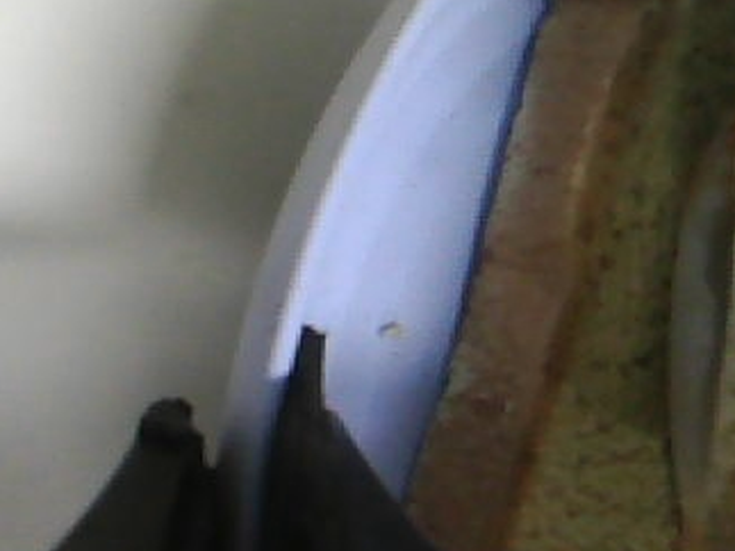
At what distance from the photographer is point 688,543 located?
0.566 ft

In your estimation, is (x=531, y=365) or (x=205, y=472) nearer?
(x=205, y=472)

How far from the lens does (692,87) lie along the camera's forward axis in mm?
176

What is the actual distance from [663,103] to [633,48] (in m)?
0.011

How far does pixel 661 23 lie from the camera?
6.68 inches

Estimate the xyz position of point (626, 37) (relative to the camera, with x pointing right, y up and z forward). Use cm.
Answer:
(3.7, 3.5, 16.6)

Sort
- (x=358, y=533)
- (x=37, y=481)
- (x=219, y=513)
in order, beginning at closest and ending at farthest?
(x=358, y=533) < (x=219, y=513) < (x=37, y=481)

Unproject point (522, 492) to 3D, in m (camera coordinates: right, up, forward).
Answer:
(0.020, -0.029, 0.153)

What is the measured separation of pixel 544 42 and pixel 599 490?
0.067m

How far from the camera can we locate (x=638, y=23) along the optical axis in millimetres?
166

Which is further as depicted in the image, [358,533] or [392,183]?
[392,183]

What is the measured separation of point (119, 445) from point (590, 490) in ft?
0.224

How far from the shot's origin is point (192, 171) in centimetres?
17.5

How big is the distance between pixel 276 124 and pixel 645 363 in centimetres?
7.0

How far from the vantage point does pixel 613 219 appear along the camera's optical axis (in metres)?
0.165

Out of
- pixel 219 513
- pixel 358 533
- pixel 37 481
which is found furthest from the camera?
pixel 37 481

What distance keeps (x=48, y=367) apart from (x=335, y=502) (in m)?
0.074

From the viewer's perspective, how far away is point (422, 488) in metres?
0.158

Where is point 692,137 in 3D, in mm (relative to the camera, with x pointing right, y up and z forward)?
(49, 21, 177)

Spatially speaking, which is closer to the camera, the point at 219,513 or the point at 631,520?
the point at 219,513

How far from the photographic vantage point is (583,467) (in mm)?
162

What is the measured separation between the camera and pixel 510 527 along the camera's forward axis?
151mm

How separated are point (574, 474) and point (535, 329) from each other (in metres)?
0.021
